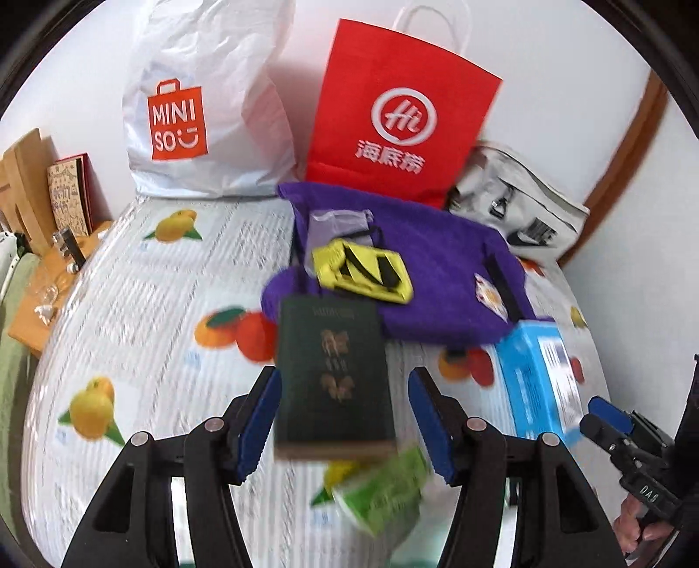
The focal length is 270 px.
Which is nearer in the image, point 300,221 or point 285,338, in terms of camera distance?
point 285,338

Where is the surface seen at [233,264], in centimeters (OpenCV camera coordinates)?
(-12.3, -4.4, 27.7)

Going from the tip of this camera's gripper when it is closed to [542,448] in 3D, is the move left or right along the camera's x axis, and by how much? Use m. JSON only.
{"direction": "right", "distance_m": 0.062}

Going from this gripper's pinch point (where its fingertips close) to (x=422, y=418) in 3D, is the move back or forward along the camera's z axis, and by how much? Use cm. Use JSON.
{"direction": "back", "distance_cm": 3.6}

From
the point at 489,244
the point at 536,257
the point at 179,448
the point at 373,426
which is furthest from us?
the point at 536,257

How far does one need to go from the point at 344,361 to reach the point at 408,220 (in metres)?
0.280

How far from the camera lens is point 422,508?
17.8cm

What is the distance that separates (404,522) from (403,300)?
0.685 feet

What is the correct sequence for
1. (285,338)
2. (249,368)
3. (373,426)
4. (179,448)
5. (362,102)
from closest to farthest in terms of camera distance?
1. (179,448)
2. (373,426)
3. (285,338)
4. (249,368)
5. (362,102)

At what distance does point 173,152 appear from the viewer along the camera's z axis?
23.2cm

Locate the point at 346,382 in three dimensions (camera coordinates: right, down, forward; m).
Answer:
(0.001, 0.051, 0.169)

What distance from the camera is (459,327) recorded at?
0.852ft

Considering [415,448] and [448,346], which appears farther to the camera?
[448,346]

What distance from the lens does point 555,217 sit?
0.384 metres

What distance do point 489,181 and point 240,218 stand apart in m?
0.399

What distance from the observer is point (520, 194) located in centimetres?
36.1

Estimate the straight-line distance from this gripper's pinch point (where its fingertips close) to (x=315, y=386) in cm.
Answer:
4.2

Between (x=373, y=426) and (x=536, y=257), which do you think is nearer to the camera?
(x=373, y=426)

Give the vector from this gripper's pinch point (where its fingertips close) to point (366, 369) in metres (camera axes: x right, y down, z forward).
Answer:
(0.015, 0.010, 0.048)

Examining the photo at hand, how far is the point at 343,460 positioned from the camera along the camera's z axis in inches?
5.67

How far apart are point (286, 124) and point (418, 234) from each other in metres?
0.248

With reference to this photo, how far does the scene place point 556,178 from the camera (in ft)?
1.455

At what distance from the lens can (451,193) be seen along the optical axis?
0.426m

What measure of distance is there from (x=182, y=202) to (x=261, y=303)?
220 millimetres

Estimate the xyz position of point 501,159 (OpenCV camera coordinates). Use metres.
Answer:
(0.257, -0.236, 0.340)

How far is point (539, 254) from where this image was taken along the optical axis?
43.7cm

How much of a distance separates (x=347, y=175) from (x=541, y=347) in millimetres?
347
